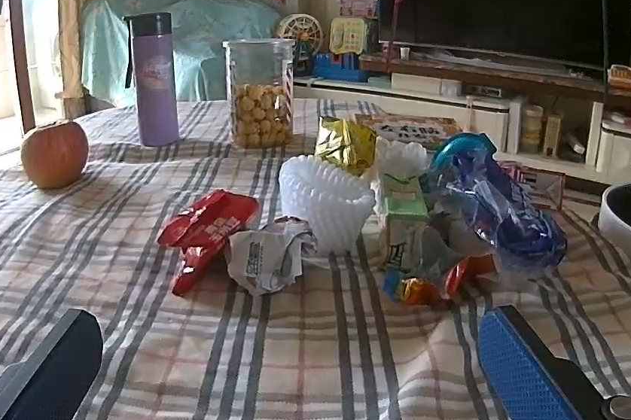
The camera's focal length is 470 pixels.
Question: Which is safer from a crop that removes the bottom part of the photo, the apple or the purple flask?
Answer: the purple flask

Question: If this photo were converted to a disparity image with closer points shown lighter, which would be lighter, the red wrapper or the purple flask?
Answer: the red wrapper

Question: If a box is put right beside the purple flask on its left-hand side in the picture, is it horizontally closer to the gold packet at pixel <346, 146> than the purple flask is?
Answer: no

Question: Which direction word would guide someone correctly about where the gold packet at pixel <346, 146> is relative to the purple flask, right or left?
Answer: right

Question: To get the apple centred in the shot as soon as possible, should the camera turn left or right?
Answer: left

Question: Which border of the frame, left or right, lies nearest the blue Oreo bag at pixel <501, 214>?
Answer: right

